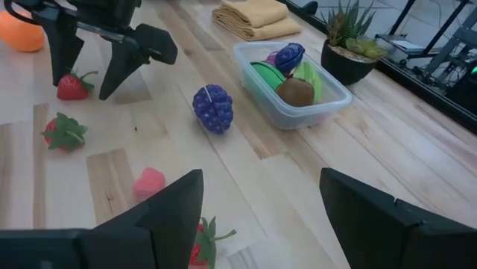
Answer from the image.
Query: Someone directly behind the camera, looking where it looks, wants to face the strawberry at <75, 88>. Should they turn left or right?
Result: left
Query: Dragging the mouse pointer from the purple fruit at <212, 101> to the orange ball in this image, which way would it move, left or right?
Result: left
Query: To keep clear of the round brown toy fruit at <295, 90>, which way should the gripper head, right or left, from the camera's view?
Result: left
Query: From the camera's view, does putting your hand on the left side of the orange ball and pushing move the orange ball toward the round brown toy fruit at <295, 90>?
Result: yes
